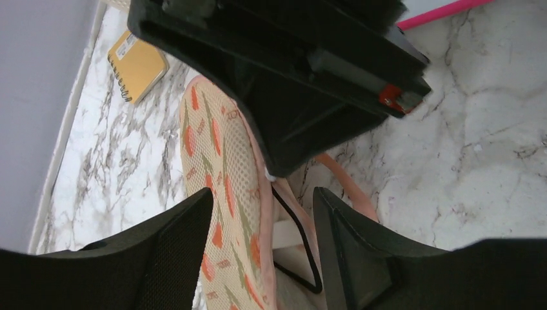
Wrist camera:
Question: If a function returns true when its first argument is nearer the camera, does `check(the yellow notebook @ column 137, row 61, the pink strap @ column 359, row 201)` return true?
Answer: no

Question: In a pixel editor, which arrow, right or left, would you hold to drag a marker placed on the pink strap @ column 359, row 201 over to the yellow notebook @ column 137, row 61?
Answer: left

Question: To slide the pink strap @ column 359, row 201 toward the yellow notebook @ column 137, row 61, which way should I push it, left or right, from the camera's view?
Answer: left

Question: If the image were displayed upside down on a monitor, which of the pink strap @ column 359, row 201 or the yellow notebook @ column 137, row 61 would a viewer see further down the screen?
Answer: the yellow notebook

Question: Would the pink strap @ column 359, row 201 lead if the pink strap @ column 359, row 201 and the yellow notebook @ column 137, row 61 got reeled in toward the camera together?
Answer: yes

